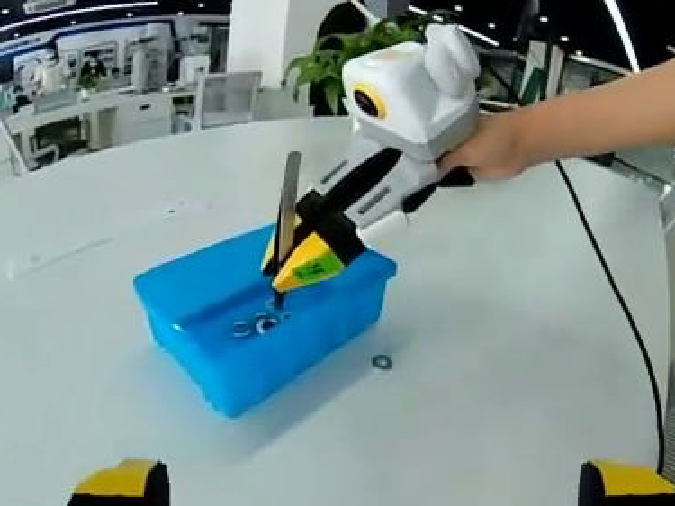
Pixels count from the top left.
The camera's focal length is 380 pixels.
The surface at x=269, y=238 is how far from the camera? 335 mm
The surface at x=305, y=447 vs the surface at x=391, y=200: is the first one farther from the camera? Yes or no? no
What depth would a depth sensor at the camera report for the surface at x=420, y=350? 278 mm
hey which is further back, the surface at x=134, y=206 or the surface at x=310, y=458 the surface at x=134, y=206
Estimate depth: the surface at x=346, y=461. 190 mm
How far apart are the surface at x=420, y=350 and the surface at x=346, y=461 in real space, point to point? 115 mm
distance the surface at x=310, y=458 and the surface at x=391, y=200 162 mm
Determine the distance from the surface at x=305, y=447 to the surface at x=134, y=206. 454 mm
